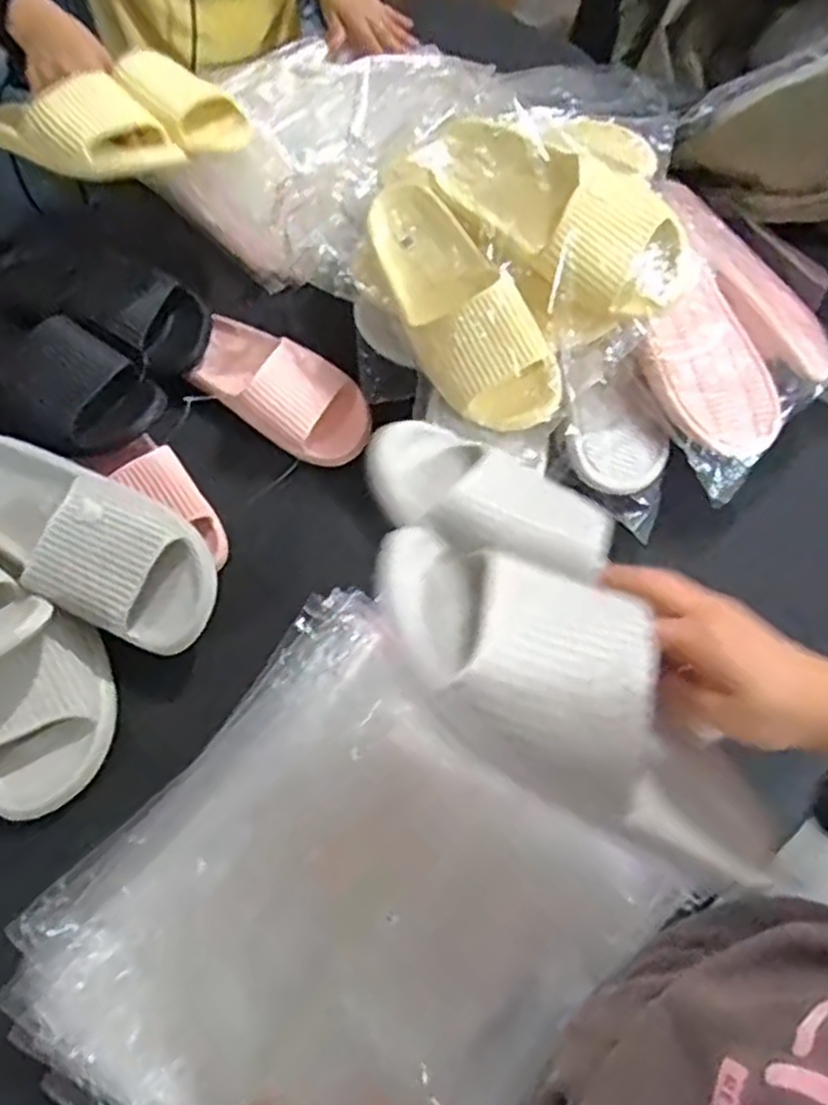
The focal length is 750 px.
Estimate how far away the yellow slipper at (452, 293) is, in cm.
65.2
